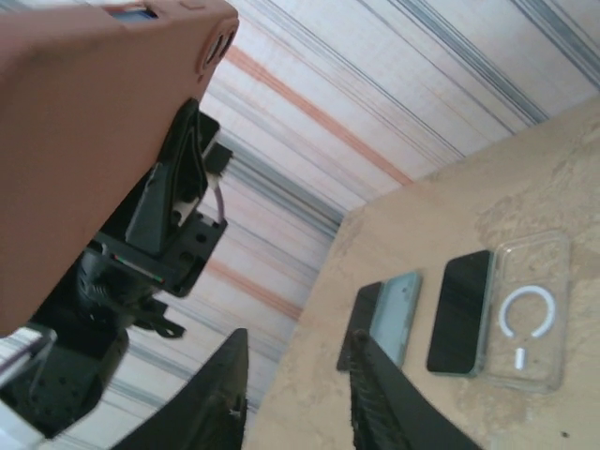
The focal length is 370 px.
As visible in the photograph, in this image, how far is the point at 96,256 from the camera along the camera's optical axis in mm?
212

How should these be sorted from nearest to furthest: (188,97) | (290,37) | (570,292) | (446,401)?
(188,97), (570,292), (446,401), (290,37)

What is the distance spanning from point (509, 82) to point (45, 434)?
0.595 m

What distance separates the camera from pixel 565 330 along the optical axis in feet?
1.024

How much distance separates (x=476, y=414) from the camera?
34.0 cm

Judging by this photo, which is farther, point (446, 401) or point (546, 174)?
point (546, 174)

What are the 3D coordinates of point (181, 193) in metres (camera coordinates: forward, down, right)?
(0.215, -0.017, -0.068)

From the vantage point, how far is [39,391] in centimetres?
27.0

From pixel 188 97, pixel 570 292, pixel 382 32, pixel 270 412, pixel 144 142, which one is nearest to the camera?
pixel 144 142

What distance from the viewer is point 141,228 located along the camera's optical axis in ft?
0.622

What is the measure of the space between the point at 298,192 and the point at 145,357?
1.659 ft

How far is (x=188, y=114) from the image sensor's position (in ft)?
0.560

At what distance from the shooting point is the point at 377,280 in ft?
2.053

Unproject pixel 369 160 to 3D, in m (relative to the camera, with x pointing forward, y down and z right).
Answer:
(0.719, -0.121, 0.140)

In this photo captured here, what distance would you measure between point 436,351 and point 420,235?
217mm

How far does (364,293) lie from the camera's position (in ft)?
2.032

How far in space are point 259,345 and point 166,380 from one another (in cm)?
20.8

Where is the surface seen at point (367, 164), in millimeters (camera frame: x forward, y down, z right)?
(731, -115, 139)

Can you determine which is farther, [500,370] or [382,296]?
[382,296]

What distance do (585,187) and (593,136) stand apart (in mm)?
70

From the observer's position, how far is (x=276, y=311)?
0.881 meters

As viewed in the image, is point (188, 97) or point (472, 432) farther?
point (472, 432)

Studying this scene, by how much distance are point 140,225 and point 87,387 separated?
16.4 centimetres
